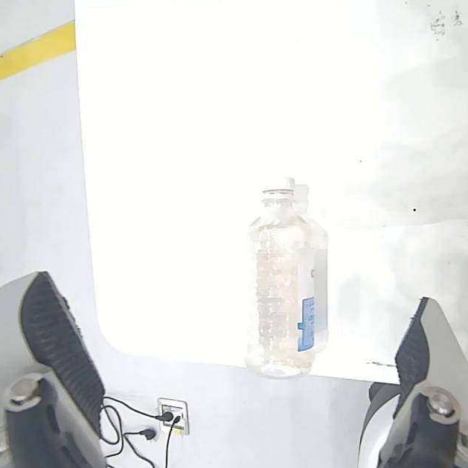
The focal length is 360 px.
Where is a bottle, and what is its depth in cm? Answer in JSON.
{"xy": [285, 243], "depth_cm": 31.3}
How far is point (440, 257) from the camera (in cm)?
30.8
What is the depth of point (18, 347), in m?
0.089
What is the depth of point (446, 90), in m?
0.293
